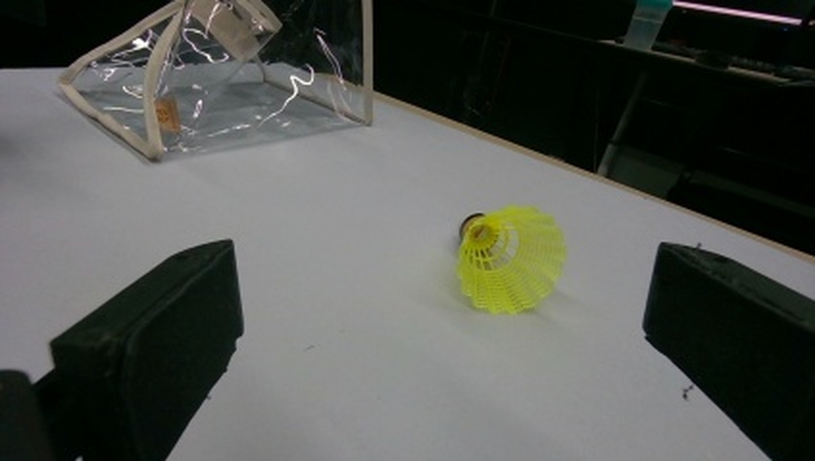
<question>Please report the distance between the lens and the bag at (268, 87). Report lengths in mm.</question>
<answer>565 millimeters</answer>
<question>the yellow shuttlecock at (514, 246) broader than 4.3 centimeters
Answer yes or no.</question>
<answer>yes</answer>
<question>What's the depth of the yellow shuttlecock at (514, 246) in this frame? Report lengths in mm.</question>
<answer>269 millimeters</answer>
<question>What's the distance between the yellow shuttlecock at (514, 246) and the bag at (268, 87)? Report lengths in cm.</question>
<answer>44.2 centimeters</answer>
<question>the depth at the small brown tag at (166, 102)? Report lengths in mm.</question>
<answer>355 millimeters</answer>
